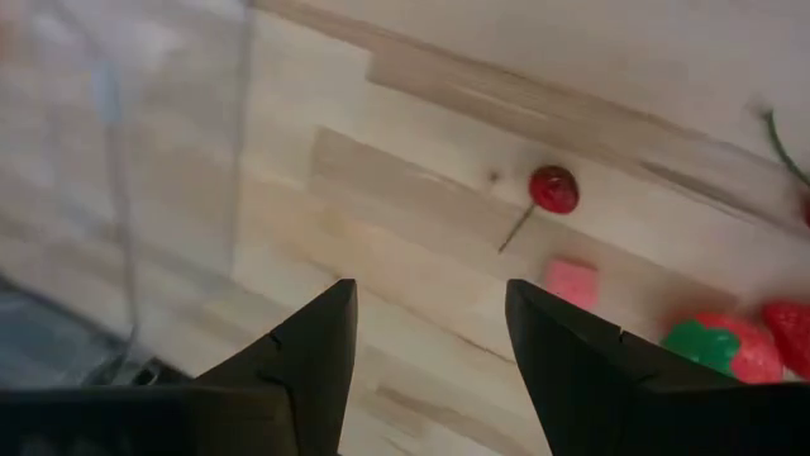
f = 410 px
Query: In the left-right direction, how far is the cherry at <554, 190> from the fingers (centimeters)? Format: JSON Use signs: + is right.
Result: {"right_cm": 5.4}
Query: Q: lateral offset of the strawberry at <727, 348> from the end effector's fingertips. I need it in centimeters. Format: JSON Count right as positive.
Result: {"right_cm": 12.5}
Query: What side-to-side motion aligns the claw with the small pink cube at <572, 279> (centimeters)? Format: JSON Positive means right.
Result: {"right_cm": 7.5}
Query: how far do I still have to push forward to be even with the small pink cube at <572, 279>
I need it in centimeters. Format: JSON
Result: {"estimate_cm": 8.7}
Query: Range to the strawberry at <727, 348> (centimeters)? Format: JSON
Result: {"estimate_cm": 16.8}
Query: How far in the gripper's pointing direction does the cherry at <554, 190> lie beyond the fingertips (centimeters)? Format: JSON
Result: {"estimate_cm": 7.2}
